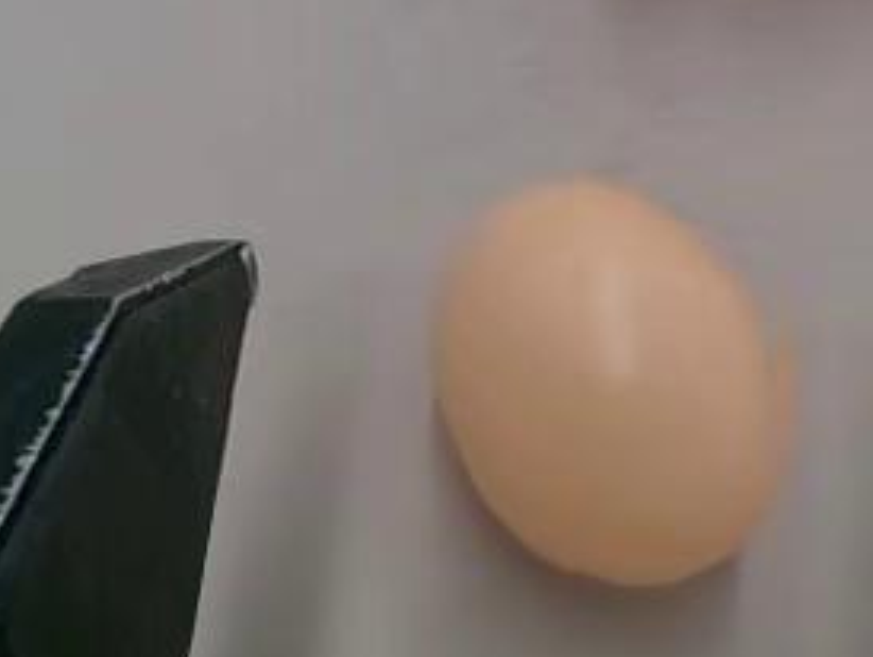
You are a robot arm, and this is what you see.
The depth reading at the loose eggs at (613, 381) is 5.0 inches.
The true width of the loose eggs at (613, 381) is 1.4 inches.
